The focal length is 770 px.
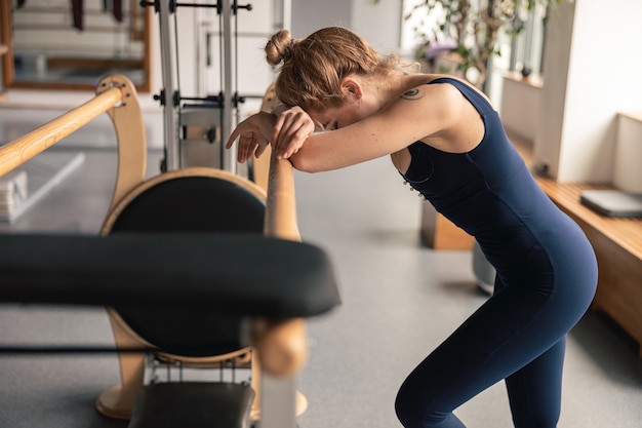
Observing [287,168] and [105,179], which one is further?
[105,179]

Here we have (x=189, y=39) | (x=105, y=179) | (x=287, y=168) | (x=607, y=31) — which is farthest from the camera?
(x=189, y=39)

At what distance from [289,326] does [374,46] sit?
3.89 ft

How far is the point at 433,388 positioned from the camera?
1.59 meters

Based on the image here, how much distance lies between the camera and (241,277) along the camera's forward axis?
0.63 m

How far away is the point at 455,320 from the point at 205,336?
4.89 feet

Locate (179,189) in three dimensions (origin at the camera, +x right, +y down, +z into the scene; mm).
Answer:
(-441, -77, 2400)

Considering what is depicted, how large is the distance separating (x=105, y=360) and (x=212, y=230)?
998 mm

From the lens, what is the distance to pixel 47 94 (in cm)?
852

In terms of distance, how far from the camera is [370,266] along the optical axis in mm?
4250

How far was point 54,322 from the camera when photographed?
340cm

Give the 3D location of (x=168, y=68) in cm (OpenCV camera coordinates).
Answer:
(-52, -49, 260)

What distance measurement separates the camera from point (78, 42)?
34.8 ft

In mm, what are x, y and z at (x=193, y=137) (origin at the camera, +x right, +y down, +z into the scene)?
(-463, -279, 2783)

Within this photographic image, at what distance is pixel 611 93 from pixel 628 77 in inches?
4.8

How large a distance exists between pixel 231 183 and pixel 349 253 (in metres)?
2.15

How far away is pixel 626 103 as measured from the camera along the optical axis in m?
4.31

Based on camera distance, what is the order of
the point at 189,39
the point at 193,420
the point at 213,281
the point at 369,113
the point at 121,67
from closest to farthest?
the point at 213,281, the point at 369,113, the point at 193,420, the point at 189,39, the point at 121,67

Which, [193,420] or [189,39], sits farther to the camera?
[189,39]

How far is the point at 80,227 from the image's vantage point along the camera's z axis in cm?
465

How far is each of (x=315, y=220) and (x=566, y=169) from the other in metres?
1.62

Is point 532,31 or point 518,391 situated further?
point 532,31

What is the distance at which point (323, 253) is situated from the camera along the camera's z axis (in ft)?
2.28
